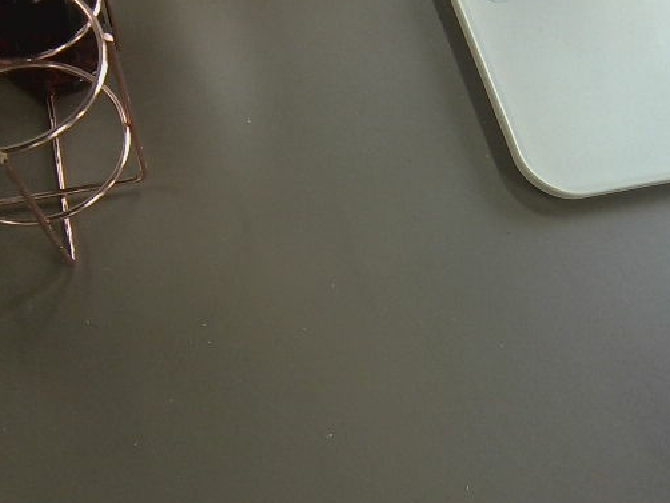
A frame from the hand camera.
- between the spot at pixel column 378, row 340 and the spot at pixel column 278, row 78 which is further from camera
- Probably the spot at pixel column 278, row 78.
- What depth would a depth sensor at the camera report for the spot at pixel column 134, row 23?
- Roughly 39.0 cm.
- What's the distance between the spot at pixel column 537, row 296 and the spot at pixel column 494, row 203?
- About 6.2 cm apart.
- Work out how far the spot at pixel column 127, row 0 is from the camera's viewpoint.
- That's 39.6 cm.
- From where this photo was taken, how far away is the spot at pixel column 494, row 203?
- I'd estimate 38.3 cm.
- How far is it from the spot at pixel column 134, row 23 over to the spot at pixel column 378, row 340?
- It's about 24.9 cm.
